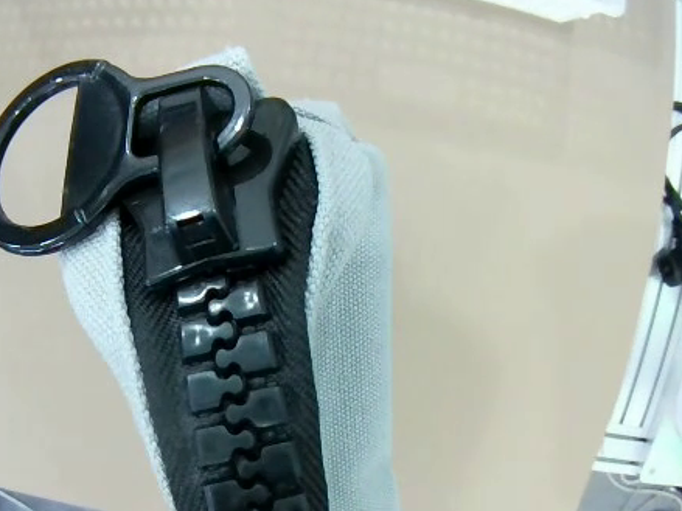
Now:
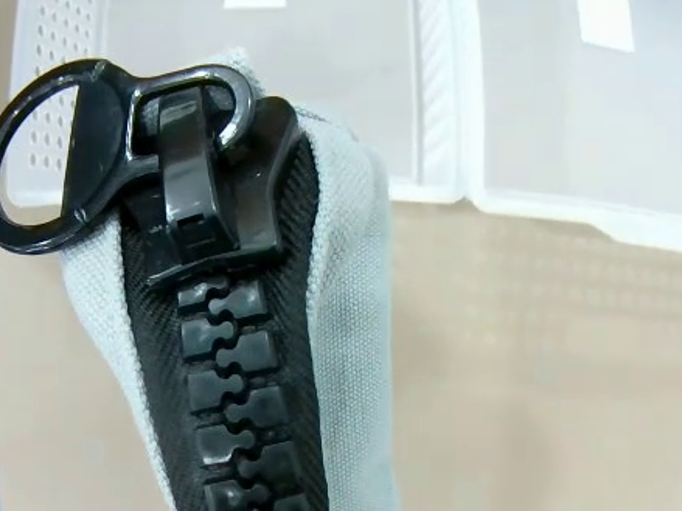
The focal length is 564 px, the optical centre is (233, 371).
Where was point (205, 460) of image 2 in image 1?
moved
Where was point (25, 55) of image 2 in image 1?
out of view
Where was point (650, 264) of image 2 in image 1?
[460, 26]
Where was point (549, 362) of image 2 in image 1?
[358, 96]
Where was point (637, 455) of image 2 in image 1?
[457, 196]
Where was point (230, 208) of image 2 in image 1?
on the gripper
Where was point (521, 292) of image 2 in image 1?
[331, 37]
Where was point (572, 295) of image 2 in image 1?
[380, 43]
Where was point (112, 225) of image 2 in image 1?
moved
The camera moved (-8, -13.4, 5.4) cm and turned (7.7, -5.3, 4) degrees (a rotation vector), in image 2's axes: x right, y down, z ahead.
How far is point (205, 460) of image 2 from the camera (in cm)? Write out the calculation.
Same point in image 1: it moved, so can't triangulate
Depth by eye ≈ 8.1 cm
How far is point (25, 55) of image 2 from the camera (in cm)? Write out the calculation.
Same point in image 1: out of view, so can't triangulate
Depth by eye ≈ 24.0 cm
